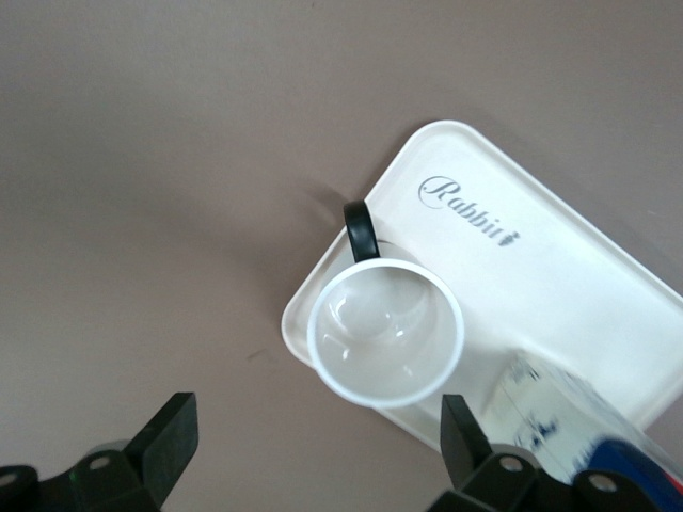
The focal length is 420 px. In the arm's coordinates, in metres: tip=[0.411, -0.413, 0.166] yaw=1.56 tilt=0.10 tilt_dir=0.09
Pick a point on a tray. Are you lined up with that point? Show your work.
Tray: pixel (555, 267)
Going straight down, the gripper lands at: (329, 300)
Gap right in the picture ≈ 0.180 m
Gap up in the picture ≈ 0.022 m
Picture right, in the arm's axes = (cos(yaw), sin(yaw)) = (cos(1.56), sin(1.56)) = (0.011, 1.000)
Picture up, in the arm's axes = (-sin(yaw), cos(yaw)) = (-1.000, 0.011)
Move = gap right × picture right + gap up × picture up = 0.180 × (0.011, 1.000) + 0.022 × (-1.000, 0.011) = (-0.020, 0.180) m
New position = tip + move = (0.411, -0.413) + (-0.020, 0.180) = (0.391, -0.233) m
Length of the move = √((-0.020)² + 0.180²) = 0.181 m
Lined up (within 0.02 m)? 0.181 ≥ 0.02, so no
